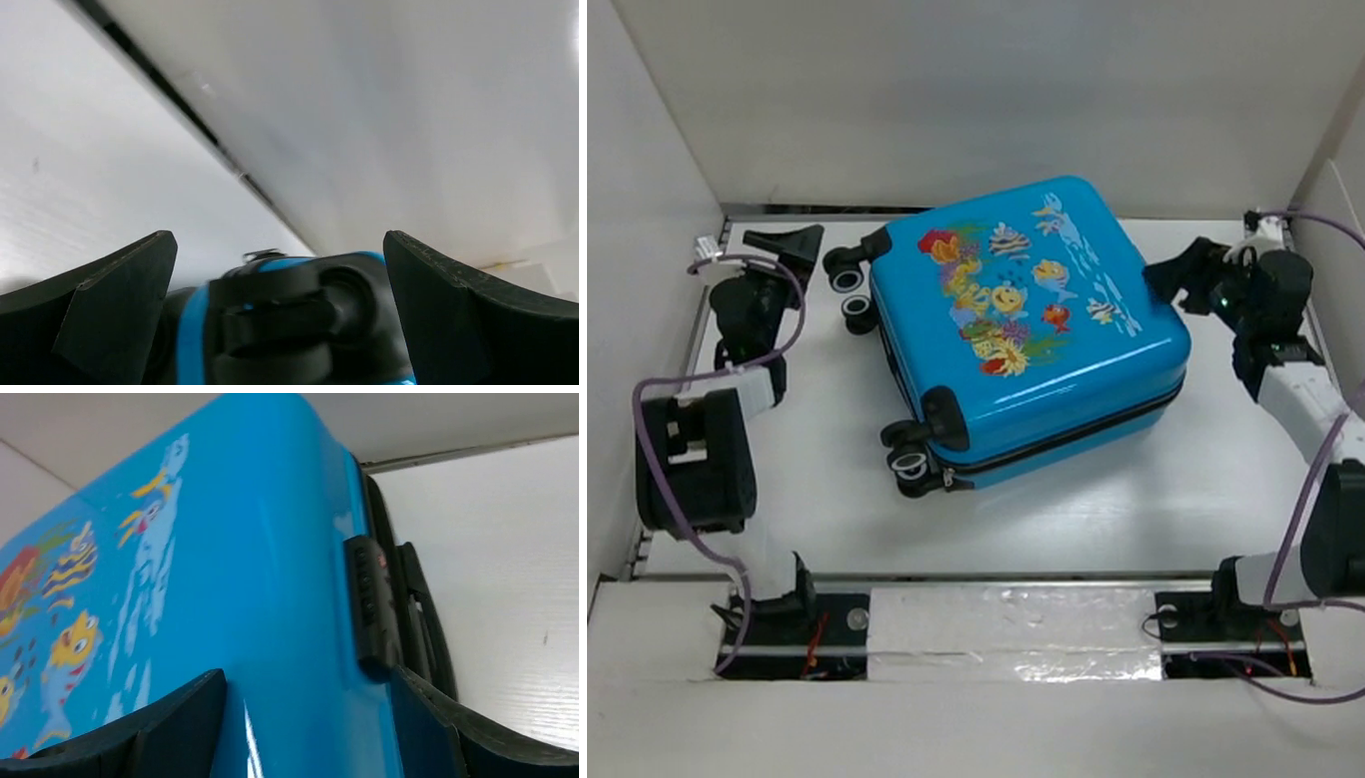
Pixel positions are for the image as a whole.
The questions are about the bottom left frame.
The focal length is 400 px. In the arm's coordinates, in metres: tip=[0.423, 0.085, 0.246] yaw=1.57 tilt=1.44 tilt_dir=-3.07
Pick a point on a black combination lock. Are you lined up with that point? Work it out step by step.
Black combination lock: pixel (367, 597)
Spot straight below the gripper: (307, 677)
Gap right in the picture ~ 0.021 m
Gap up in the picture ~ 0.041 m
Picture right, in the arm's axes = (cos(yaw), sin(yaw)) = (cos(1.57), sin(1.57)) = (0.001, 1.000)
Picture up, in the arm's axes = (-sin(yaw), cos(yaw)) = (-1.000, 0.001)
Move = gap right * picture right + gap up * picture up = 0.021 * (0.001, 1.000) + 0.041 * (-1.000, 0.001) = (-0.041, 0.021) m
Target = tip + move = (0.423, 0.085) + (-0.041, 0.021) = (0.382, 0.106) m
Length of the move = sqrt((-0.041)**2 + 0.021**2) = 0.046 m
Lined up (within 0.02 m)? 0.046 >= 0.02, so no
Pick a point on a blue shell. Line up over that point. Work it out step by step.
Blue shell: pixel (251, 584)
Spot straight below the gripper: (307, 677)
Gap right in the picture ~ -0.019 m
Gap up in the picture ~ 0.042 m
Picture right, in the arm's axes = (cos(yaw), sin(yaw)) = (cos(1.57), sin(1.57)) = (0.001, 1.000)
Picture up, in the arm's axes = (-sin(yaw), cos(yaw)) = (-1.000, 0.001)
Move = gap right * picture right + gap up * picture up = -0.019 * (0.001, 1.000) + 0.042 * (-1.000, 0.001) = (-0.042, -0.019) m
Target = tip + move = (0.423, 0.085) + (-0.042, -0.019) = (0.381, 0.066) m
Length of the move = sqrt((-0.042)**2 + (-0.019)**2) = 0.046 m
Lined up already (within 0.02 m)? 0.046 >= 0.02, so no
